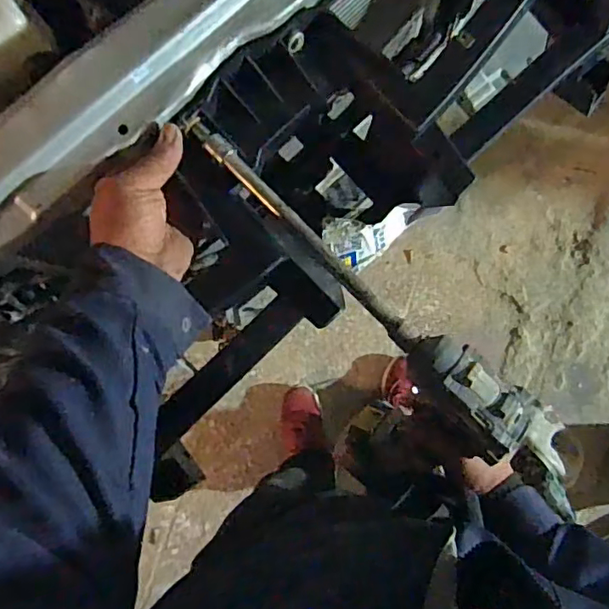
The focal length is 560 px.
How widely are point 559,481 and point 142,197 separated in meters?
1.187

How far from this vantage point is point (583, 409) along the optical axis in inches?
56.15

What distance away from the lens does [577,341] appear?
1.435 m

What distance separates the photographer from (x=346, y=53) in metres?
0.529

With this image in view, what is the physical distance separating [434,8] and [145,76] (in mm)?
523

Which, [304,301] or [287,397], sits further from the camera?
[287,397]

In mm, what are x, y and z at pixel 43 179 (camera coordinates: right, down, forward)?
(-205, -100, 500)

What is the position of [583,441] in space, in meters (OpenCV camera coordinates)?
(0.740, 0.365, 1.367)

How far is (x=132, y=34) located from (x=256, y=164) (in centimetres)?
13.6

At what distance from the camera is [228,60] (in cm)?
50.1

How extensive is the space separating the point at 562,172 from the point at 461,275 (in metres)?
0.391

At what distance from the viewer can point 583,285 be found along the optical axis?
1.426 metres

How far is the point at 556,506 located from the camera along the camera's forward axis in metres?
1.242

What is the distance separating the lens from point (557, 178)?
4.697 ft

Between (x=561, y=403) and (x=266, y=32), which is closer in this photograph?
(x=266, y=32)

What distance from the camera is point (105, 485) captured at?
35.7 centimetres

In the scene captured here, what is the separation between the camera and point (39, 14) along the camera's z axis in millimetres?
531

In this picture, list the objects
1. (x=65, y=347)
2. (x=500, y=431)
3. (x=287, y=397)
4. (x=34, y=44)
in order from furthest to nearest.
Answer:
(x=287, y=397)
(x=34, y=44)
(x=500, y=431)
(x=65, y=347)

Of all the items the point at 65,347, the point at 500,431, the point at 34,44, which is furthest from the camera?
the point at 34,44

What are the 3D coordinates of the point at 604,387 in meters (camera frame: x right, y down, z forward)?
(0.838, 0.234, 1.432)

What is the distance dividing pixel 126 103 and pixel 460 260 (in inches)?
44.43

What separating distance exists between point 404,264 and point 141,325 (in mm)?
1104

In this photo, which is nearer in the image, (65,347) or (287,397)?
(65,347)
